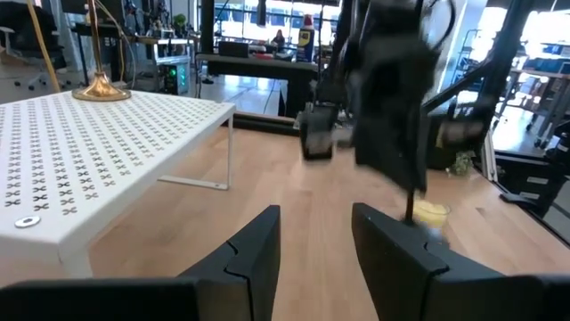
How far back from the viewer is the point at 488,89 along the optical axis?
65.2 cm

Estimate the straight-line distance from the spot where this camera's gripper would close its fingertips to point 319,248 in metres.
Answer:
0.263

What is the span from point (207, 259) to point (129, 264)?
0.289 meters

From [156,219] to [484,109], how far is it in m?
0.401

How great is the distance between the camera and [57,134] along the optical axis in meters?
0.247

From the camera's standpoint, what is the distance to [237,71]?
108.7 centimetres

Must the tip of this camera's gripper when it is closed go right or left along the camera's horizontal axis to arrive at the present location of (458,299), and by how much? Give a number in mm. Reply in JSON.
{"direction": "right", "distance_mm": 20}

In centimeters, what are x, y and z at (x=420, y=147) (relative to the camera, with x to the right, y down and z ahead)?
(11.4, -1.4, 24.5)

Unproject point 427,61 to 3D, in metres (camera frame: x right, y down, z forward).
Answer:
(0.117, -0.086, 0.240)

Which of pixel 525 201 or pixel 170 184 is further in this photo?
pixel 525 201

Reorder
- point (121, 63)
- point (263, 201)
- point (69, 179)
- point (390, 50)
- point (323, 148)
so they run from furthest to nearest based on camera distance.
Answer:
point (121, 63)
point (263, 201)
point (323, 148)
point (390, 50)
point (69, 179)

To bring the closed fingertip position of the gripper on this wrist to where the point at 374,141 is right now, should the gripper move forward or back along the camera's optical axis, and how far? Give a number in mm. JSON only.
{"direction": "forward", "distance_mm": 154}

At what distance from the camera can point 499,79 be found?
2.096 feet

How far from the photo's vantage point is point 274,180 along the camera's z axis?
511 mm

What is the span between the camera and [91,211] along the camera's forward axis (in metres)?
0.154

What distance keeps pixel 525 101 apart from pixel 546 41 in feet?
2.453

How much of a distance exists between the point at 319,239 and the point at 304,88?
2.792 ft

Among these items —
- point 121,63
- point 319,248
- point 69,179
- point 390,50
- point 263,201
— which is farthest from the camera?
point 121,63

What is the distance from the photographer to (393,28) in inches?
10.58

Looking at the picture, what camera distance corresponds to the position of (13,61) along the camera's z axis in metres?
3.526

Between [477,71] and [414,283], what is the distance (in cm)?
75.3

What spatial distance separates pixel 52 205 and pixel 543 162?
0.926m

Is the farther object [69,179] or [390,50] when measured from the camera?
[390,50]

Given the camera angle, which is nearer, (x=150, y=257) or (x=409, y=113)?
(x=409, y=113)

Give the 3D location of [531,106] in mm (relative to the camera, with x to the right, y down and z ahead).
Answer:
(2837, -664, 3317)

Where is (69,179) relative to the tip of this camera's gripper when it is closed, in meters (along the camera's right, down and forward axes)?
(-0.148, -0.009, 0.072)

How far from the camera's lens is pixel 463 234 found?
16.35 inches
